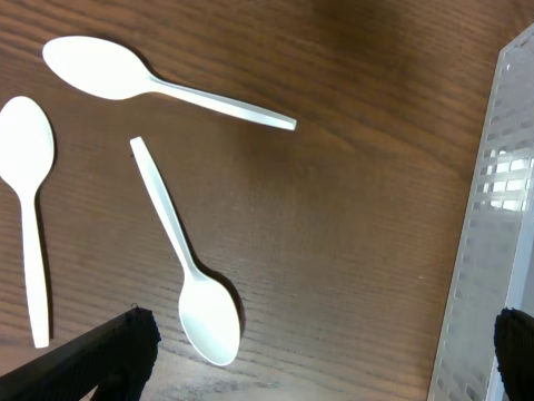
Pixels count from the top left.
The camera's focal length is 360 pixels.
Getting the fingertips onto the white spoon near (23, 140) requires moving 203 mm left, 2 mm up and 166 mm forward.
